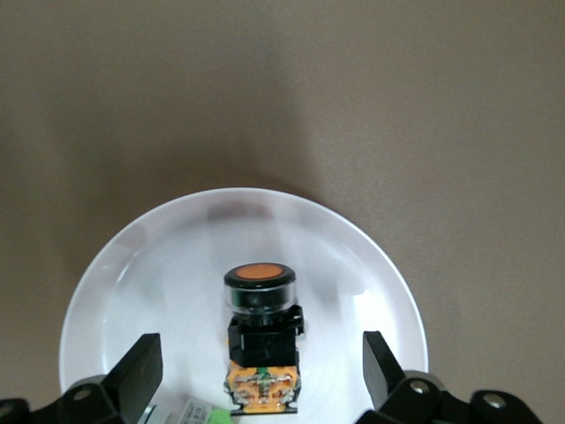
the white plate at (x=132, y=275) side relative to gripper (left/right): left
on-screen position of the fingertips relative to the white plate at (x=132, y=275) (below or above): below
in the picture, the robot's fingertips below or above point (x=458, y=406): above
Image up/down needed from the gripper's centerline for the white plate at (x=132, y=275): up
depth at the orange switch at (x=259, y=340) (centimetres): 16
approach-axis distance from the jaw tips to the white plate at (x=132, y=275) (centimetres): 2
